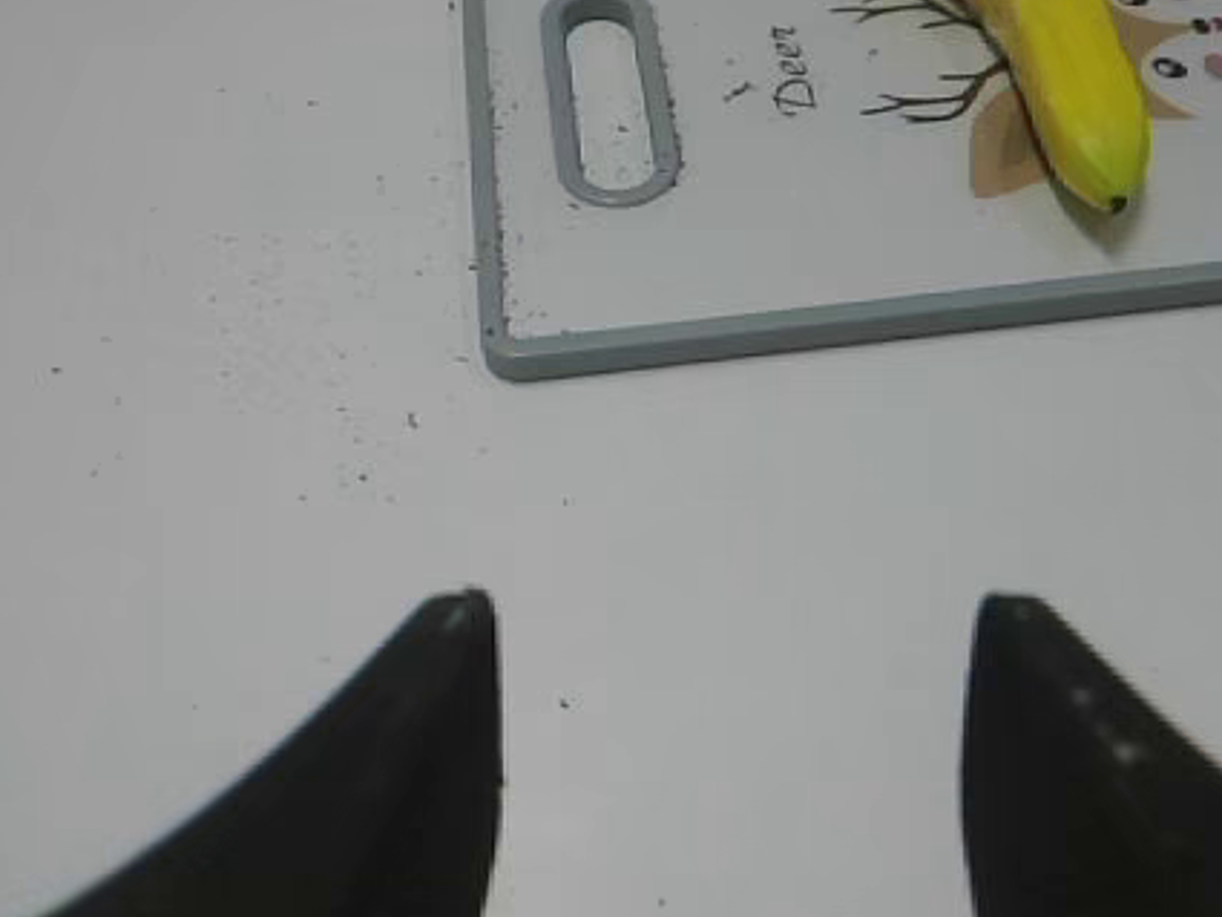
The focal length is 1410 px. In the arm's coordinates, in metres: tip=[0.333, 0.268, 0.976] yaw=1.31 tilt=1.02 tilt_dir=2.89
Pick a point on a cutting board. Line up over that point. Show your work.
Cutting board: at (803, 168)
Spot straight below the gripper: below the image
Gap right in the image: about 0.023 m
Gap up in the image: about 0.273 m
Image right, in the arm's axes = (cos(yaw), sin(yaw)) = (cos(1.31), sin(1.31)) = (0.258, 0.966)
Image up, in the arm's axes = (-sin(yaw), cos(yaw)) = (-0.966, 0.258)
Move = gap right * image right + gap up * image up = 0.023 * (0.258, 0.966) + 0.273 * (-0.966, 0.258) = (-0.258, 0.093) m
Target = tip + move = (0.333, 0.268) + (-0.258, 0.093) = (0.075, 0.361) m
Length of the move = sqrt((-0.258)^2 + 0.093^2) = 0.274 m
Lined up before the move (within 0.02 m)? 0.274 >= 0.02, so no
